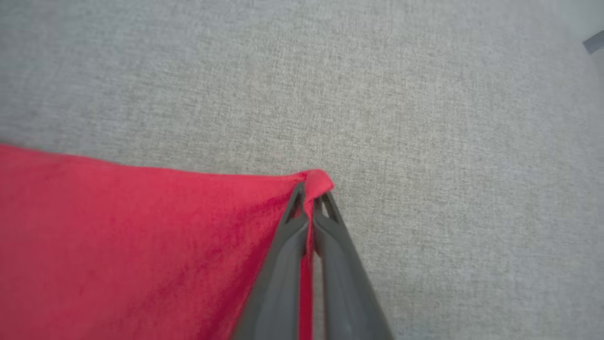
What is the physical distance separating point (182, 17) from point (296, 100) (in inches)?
2.98

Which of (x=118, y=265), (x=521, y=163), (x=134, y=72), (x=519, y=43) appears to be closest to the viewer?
(x=118, y=265)

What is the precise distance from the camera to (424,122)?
0.424ft

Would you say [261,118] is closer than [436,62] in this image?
Yes

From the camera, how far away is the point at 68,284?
83 mm

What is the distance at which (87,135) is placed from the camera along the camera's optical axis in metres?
0.098

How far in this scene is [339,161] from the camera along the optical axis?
115 mm

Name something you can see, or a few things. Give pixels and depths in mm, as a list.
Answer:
- red cloth (142, 245): 91 mm

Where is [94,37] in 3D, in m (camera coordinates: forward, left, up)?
(0.110, 0.103, 0.065)

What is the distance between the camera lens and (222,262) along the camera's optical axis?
96mm

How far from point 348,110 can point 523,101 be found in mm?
124

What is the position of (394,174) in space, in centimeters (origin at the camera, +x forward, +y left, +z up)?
(11.8, -4.7, -0.3)

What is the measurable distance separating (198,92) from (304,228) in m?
0.083

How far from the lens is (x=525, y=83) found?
0.502 feet

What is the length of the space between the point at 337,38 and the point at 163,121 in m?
0.103

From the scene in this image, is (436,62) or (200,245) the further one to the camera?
(436,62)

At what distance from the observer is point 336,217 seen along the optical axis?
8.3 centimetres

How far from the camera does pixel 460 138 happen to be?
13.1 cm
